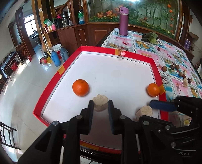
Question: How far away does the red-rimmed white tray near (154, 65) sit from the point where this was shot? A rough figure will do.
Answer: 19 cm

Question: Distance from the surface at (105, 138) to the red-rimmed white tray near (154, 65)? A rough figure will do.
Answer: 23 cm

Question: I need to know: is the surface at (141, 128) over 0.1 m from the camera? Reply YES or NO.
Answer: NO

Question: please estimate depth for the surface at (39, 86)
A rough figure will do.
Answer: 115 cm

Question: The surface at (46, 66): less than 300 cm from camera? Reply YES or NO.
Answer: YES

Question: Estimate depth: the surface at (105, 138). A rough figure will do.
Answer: 11 cm

